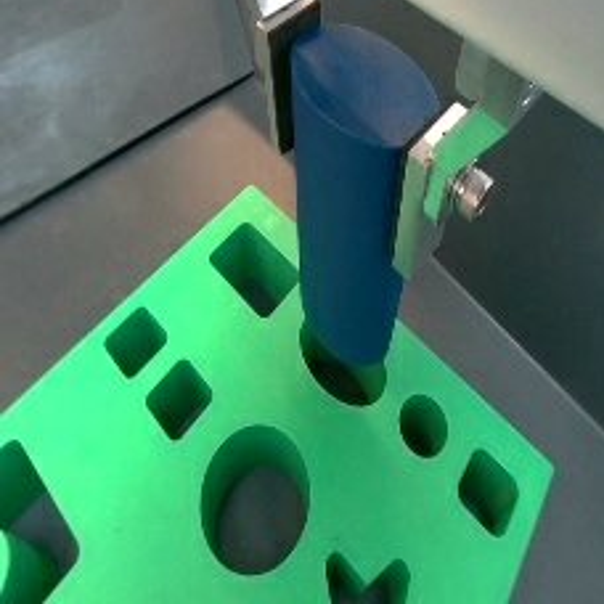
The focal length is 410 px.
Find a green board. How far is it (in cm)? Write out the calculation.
Position in the image: (210, 372)
Edge pixels: (25, 396), (478, 396)
Apparent span = 478 − 25 = 453 px
Real span ≈ 24.3 cm
Distance from the camera = focal length × real span ÷ apparent span = 410 × 24.3 ÷ 453 = 22.0 cm
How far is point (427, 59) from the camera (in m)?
0.297
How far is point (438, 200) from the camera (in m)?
0.118
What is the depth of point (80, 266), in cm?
31.1
